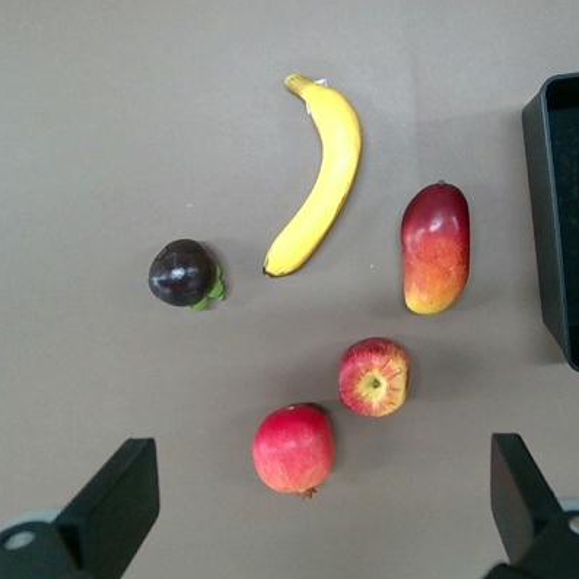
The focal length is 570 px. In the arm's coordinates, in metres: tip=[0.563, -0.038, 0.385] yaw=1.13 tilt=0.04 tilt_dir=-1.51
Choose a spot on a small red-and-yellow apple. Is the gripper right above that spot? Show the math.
Small red-and-yellow apple: at (374, 363)
Spot straight below the gripper: (367, 255)
Gap right in the picture ≈ 0.006 m
Gap up in the picture ≈ -0.090 m
Picture right, in the arm's axes = (cos(yaw), sin(yaw)) = (cos(1.13), sin(1.13)) = (0.427, 0.904)
Picture up, in the arm's axes = (-sin(yaw), cos(yaw)) = (-0.904, 0.427)
Move = gap right × picture right + gap up × picture up = 0.006 × (0.427, 0.904) + (-0.090) × (-0.904, 0.427) = (0.084, -0.033) m
New position = tip + move = (0.563, -0.038) + (0.084, -0.033) = (0.647, -0.071) m
Length of the move = √(0.084² + (-0.033)²) = 0.090 m
Lined up (within 0.02 m)? 0.090 ≥ 0.02, so no
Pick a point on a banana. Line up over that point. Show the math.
Banana: at (334, 118)
Spot straight below the gripper: (367, 255)
Gap right in the picture ≈ -0.026 m
Gap up in the picture ≈ 0.130 m
Picture right, in the arm's axes = (cos(yaw), sin(yaw)) = (cos(1.13), sin(1.13)) = (0.427, 0.904)
Picture up, in the arm's axes = (-sin(yaw), cos(yaw)) = (-0.904, 0.427)
Move = gap right × picture right + gap up × picture up = -0.026 × (0.427, 0.904) + 0.130 × (-0.904, 0.427) = (-0.129, 0.032) m
New position = tip + move = (0.563, -0.038) + (-0.129, 0.032) = (0.434, -0.006) m
Length of the move = √((-0.129)² + 0.032²) = 0.133 m
Lined up already (within 0.02 m)? 0.133 ≥ 0.02, so no
